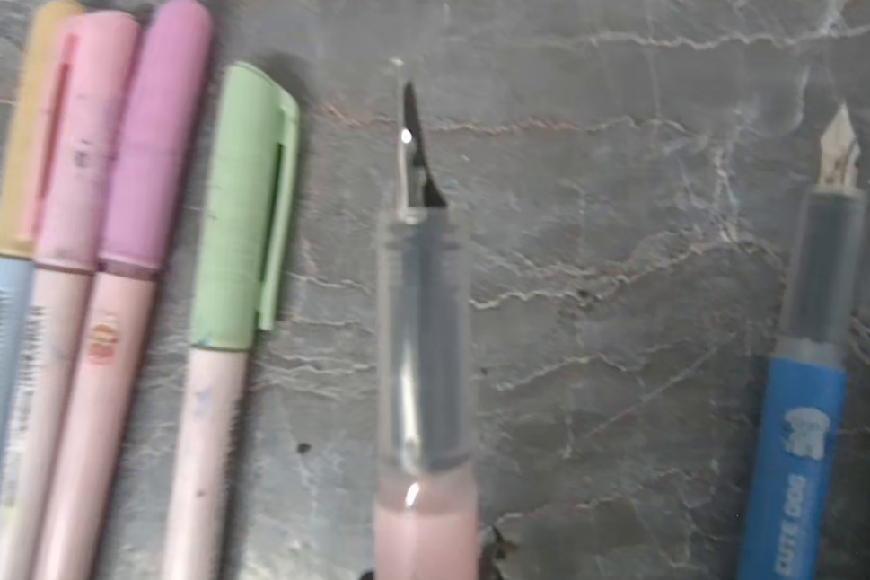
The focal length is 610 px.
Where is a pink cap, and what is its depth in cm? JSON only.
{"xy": [156, 128], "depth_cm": 13.8}
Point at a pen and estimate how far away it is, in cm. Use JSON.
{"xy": [252, 177], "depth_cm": 13.3}
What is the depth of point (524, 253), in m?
0.129
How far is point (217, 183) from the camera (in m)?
0.132
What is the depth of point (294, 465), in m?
0.134
